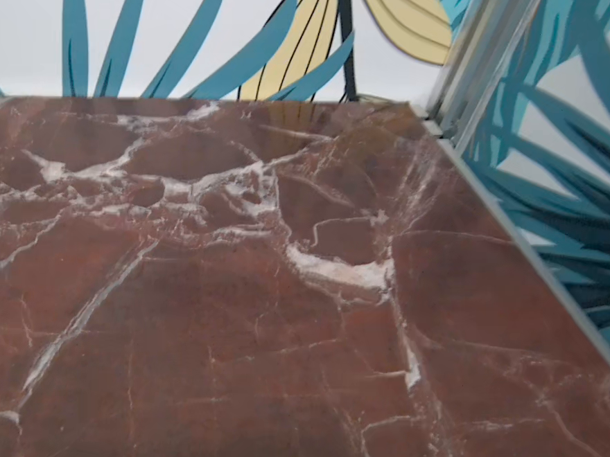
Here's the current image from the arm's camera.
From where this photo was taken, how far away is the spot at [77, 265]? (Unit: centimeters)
24.4
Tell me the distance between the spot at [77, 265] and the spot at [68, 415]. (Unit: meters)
0.089
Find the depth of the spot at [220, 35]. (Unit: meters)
0.415
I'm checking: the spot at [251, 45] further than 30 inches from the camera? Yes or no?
No
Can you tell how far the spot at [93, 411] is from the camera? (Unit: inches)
7.3
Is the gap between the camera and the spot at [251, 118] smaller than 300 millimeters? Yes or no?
No
